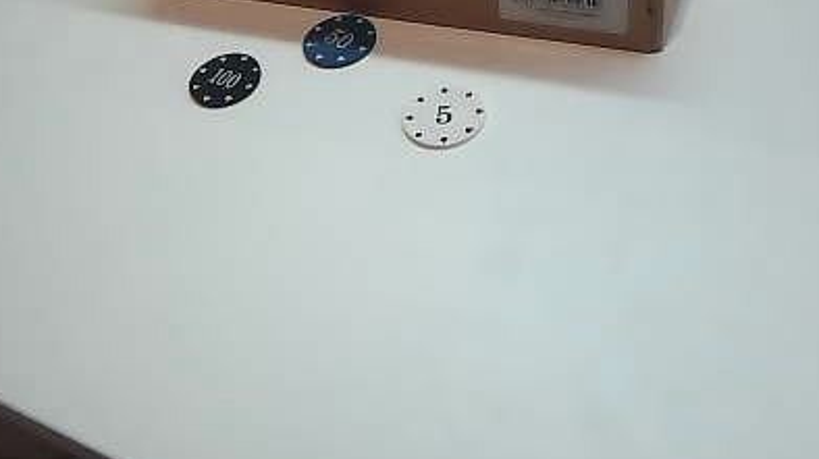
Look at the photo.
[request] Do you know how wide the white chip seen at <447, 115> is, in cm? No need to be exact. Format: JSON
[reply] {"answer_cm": 4}
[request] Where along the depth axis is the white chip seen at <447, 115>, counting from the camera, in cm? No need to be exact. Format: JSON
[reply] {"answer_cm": 44}
